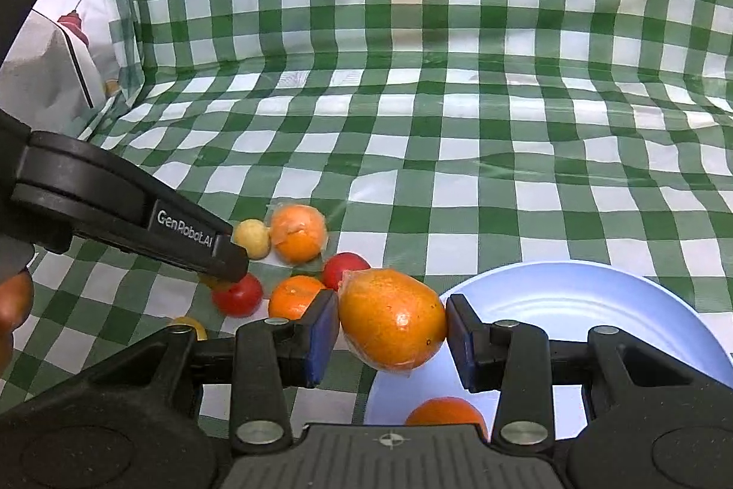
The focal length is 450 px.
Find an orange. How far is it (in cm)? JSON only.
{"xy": [391, 318], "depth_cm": 12.8}
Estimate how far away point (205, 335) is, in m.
0.238
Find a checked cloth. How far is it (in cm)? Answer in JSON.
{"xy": [491, 31], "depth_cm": 44.8}
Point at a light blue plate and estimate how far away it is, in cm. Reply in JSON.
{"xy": [564, 297], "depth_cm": 24.3}
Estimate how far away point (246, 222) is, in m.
0.295
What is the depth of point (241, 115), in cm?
42.7
